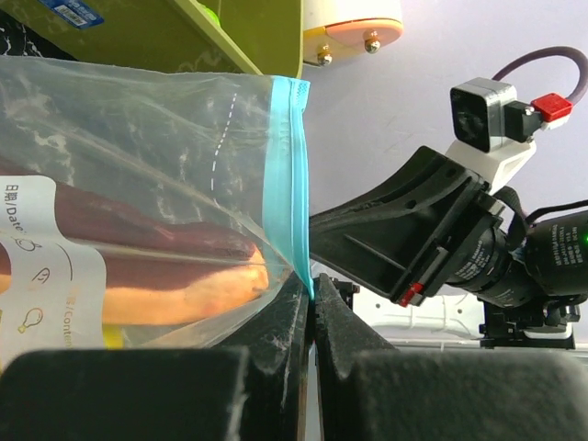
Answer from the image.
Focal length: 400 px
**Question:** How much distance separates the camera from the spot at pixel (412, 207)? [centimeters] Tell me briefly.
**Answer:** 24.5cm from the camera.

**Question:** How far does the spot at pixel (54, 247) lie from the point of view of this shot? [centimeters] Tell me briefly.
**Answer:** Approximately 16.9cm.

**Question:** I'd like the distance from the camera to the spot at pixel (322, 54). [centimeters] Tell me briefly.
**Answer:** 58.5cm.

